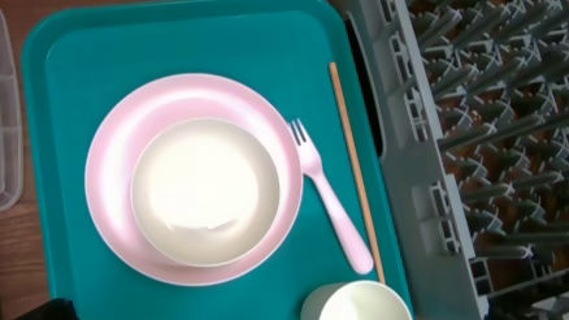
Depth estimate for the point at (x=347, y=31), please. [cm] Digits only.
43.3

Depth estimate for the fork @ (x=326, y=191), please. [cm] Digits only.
39.9

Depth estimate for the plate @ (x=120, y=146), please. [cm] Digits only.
36.8

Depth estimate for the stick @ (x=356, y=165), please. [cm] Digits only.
41.8

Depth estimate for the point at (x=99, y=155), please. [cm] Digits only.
35.6

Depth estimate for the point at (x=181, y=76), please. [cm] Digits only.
38.0

